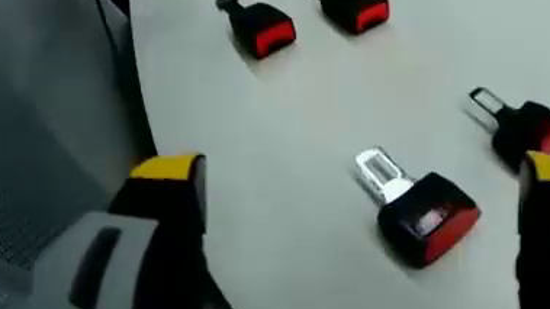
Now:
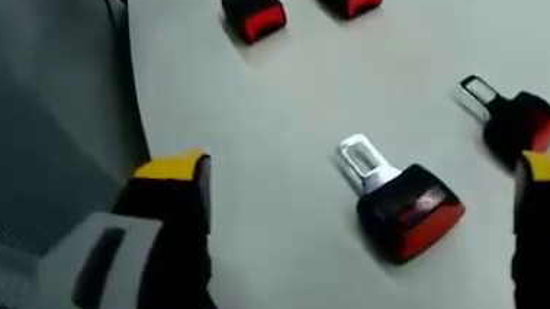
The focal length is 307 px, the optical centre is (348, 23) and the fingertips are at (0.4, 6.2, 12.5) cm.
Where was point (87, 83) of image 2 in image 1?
[89, 94]
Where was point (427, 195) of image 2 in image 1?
[445, 201]
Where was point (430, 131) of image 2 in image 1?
[441, 141]
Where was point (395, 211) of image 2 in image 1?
[415, 217]
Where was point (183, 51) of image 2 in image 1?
[191, 65]
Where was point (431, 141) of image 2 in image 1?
[444, 150]
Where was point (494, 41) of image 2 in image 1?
[497, 53]
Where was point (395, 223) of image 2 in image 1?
[416, 229]
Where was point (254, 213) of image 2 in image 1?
[273, 225]
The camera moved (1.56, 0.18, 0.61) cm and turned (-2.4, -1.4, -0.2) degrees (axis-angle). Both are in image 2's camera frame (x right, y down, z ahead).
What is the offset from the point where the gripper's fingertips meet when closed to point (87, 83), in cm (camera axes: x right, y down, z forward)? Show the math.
Match in image 1: (89, 94)
Lens distortion: too large to triangulate
Estimated depth ≈ 20.8 cm
Right of the camera ≈ -24.7 cm
Down from the camera ≈ 5.7 cm
Offset = (right, down, depth) - fingertips = (-24.7, 5.7, 20.8) - (0.4, 6.2, 12.5) = (-25.1, -0.5, 8.3) cm
Would closing now pinch that exact spot? no
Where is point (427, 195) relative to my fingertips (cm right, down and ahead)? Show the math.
Match in image 1: (445, 201)
Lens distortion: too large to triangulate
Estimated depth ≈ 14.3 cm
Right of the camera ≈ 4.3 cm
Down from the camera ≈ 9.2 cm
Offset = (right, down, depth) - fingertips = (4.3, 9.2, 14.3) - (0.4, 6.2, 12.5) = (3.9, 3.0, 1.8) cm
Would closing now pinch that exact spot? no
